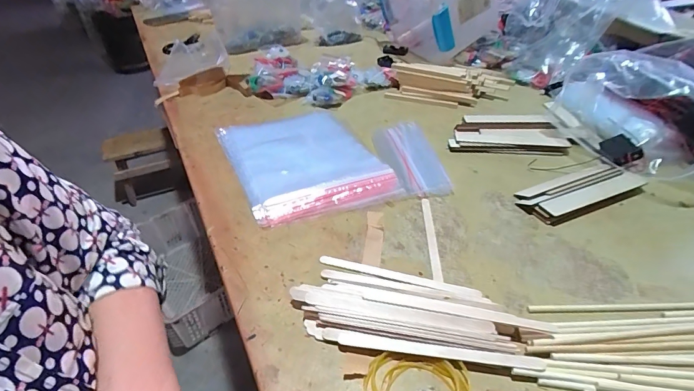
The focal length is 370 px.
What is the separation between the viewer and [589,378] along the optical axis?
280mm

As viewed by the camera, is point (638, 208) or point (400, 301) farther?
point (638, 208)

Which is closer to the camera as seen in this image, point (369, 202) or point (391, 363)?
point (391, 363)

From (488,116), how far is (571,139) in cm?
12.8

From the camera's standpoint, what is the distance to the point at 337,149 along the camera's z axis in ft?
1.821

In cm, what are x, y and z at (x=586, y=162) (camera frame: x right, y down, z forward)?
(32.8, -4.6, 51.2)

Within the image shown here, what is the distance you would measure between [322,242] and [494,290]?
180mm

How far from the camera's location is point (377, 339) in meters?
0.302

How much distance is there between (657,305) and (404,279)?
0.226 m

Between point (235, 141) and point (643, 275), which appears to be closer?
point (643, 275)

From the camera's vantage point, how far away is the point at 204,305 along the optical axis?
1.071 meters

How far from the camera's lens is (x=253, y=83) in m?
0.740

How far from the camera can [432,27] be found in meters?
0.828

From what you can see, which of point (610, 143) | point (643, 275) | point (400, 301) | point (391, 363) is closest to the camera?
point (391, 363)

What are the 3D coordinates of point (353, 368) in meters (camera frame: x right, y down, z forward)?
(0.005, 0.134, 0.289)

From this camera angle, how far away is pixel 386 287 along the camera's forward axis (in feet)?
1.146

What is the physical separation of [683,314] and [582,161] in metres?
0.245

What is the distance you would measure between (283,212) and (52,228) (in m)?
0.214

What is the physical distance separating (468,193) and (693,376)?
263mm

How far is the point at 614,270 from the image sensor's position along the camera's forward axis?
37.4 cm

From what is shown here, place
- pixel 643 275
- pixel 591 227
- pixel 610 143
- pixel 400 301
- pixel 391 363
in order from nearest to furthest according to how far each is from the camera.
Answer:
pixel 391 363 < pixel 400 301 < pixel 643 275 < pixel 591 227 < pixel 610 143

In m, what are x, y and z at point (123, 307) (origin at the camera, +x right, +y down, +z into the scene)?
(-0.189, 0.095, 0.317)

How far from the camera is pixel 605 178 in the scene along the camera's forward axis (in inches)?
18.88
